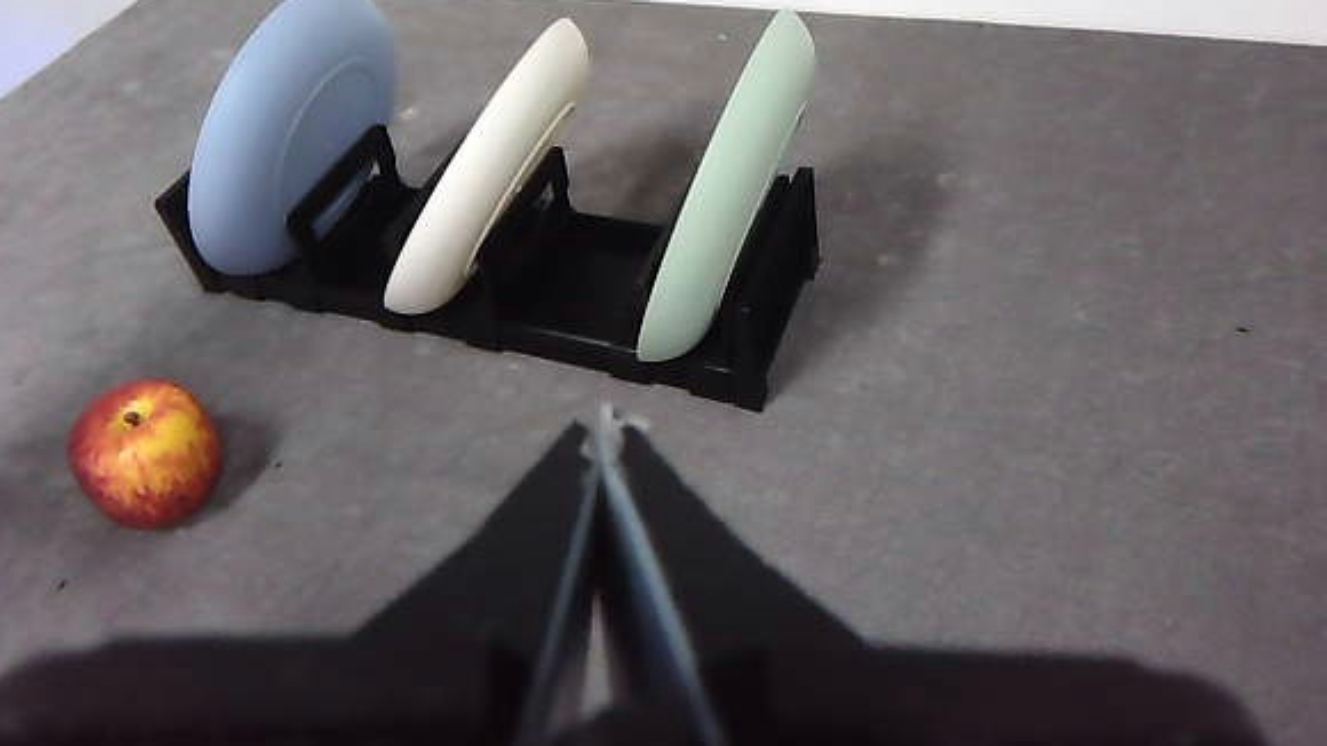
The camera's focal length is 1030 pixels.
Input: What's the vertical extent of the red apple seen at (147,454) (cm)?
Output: 6.4 cm.
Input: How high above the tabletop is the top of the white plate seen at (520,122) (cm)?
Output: 16.9 cm.
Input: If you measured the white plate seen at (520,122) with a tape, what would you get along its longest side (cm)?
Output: 17.4 cm.
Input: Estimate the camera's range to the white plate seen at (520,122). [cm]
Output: 51.6 cm.
